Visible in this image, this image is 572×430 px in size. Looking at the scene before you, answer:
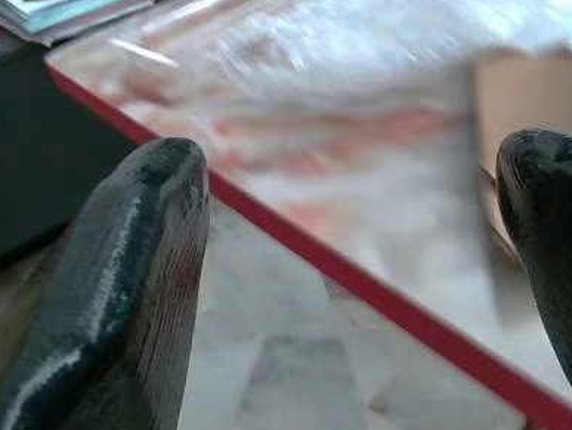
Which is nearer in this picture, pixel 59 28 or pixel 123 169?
pixel 123 169

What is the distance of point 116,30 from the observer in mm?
465

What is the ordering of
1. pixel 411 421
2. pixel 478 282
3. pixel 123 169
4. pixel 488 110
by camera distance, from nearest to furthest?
pixel 123 169
pixel 478 282
pixel 488 110
pixel 411 421

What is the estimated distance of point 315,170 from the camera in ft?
0.803

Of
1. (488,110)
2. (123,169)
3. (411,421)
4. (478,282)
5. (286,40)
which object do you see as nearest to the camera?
(123,169)

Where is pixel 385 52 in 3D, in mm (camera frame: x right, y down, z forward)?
(41, -68, 249)

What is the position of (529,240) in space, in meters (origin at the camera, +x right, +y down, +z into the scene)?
(0.036, 0.004, 0.089)

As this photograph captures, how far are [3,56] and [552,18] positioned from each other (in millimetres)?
965

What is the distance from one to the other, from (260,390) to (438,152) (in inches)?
34.66

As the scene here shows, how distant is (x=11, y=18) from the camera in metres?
1.035

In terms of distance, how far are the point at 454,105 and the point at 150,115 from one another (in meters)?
0.156

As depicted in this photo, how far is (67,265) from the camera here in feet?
0.203

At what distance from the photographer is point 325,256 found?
213 millimetres

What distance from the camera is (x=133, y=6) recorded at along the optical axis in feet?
3.389

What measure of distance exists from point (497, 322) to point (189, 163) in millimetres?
113

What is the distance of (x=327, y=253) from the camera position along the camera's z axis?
0.692 ft

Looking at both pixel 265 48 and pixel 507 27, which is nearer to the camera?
pixel 507 27

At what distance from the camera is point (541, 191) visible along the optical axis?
8.1cm

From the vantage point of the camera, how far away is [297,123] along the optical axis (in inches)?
10.91

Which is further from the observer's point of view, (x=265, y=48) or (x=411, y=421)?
(x=411, y=421)

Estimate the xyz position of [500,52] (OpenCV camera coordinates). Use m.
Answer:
(0.084, -0.064, 0.234)

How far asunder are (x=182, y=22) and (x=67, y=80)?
0.092 metres

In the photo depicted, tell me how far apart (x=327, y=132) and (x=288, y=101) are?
3.1 cm
